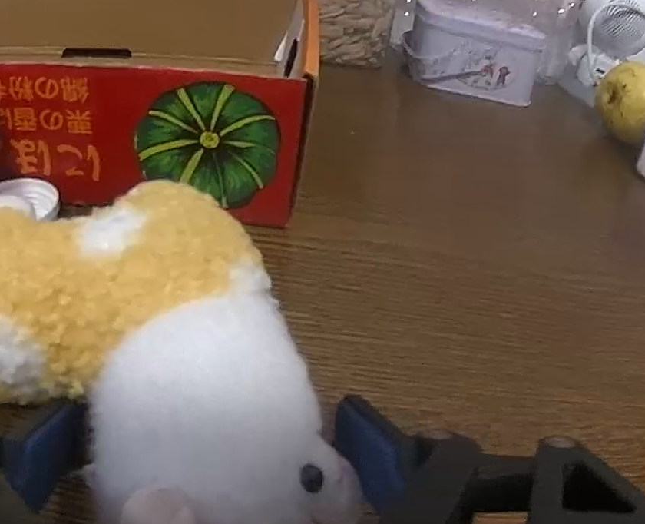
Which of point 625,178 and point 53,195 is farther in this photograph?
point 625,178

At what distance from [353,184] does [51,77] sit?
15.7 centimetres

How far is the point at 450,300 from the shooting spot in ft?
0.755

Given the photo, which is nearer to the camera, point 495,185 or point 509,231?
point 509,231

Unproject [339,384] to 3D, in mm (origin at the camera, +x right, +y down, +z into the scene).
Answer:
(6, 40, 186)

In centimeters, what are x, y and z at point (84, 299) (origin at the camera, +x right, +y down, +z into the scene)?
(-5.7, 0.9, 12.8)

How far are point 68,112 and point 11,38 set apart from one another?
0.270m

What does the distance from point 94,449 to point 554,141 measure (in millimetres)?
388

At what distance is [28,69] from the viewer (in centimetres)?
19.6

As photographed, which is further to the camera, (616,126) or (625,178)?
(616,126)

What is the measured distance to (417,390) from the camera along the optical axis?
18.9 cm

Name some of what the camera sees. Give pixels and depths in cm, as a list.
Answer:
- red cardboard box (54, 132): 21.5 cm

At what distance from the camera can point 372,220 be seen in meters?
0.269

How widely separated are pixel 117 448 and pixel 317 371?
0.094 meters

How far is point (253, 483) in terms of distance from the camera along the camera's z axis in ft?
0.336

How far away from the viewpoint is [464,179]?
0.319 metres

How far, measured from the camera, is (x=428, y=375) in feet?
0.644

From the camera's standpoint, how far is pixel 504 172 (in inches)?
13.32
